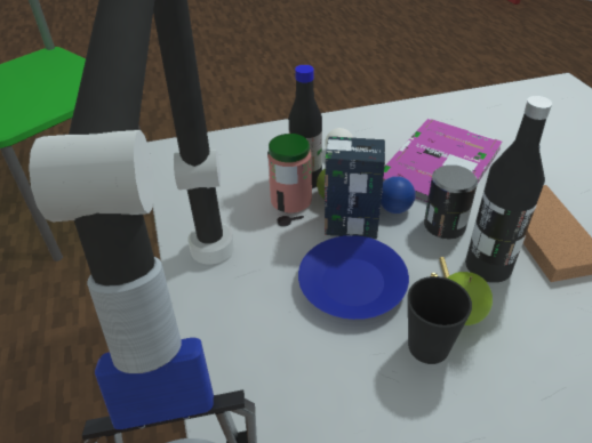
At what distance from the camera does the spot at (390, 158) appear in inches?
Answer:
41.6
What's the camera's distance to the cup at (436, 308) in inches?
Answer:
28.2
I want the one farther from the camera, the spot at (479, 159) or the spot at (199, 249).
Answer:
spot at (479, 159)
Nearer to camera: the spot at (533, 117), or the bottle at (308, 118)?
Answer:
spot at (533, 117)
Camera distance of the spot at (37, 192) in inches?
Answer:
12.6
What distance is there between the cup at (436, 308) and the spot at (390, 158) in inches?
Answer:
16.7
